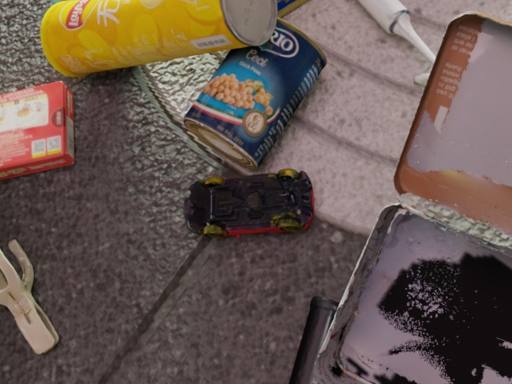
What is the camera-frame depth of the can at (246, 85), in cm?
64.5
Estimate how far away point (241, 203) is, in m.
0.61
